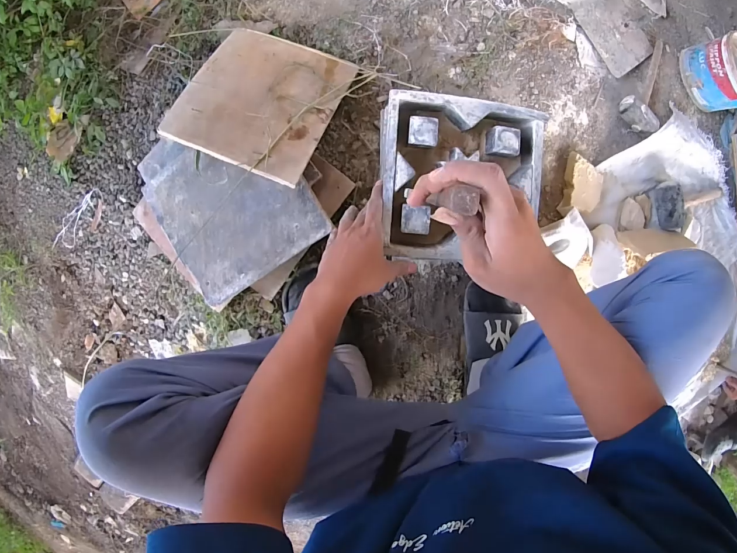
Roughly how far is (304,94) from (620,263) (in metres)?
0.618

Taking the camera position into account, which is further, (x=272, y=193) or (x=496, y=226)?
(x=272, y=193)

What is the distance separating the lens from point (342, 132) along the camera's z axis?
576 mm

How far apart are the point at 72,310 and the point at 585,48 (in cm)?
124.1

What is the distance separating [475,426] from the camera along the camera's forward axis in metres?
0.428

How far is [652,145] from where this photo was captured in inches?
21.95

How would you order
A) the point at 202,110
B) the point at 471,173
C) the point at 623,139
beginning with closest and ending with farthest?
the point at 471,173 → the point at 202,110 → the point at 623,139

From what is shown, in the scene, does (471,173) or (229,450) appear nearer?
(471,173)

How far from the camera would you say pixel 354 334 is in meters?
0.653

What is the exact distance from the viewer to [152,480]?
24.6 centimetres

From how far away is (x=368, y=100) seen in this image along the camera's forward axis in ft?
1.853

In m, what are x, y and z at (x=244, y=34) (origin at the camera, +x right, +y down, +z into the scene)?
(-0.221, -0.415, 0.495)

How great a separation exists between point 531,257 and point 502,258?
0.077 ft

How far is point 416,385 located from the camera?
676 mm

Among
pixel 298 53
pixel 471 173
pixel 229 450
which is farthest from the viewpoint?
pixel 298 53

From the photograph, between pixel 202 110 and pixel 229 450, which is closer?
pixel 229 450

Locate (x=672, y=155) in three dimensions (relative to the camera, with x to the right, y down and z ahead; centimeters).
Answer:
(68.4, -26.7, 56.0)

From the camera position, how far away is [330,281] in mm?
376

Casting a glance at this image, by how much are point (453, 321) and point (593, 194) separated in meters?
0.367

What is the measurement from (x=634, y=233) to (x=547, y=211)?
8.43 inches

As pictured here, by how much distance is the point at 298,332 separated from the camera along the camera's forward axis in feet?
1.122

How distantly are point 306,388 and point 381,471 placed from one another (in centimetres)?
16.8

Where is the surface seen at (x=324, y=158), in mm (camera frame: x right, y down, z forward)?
(-76, -198, 581)
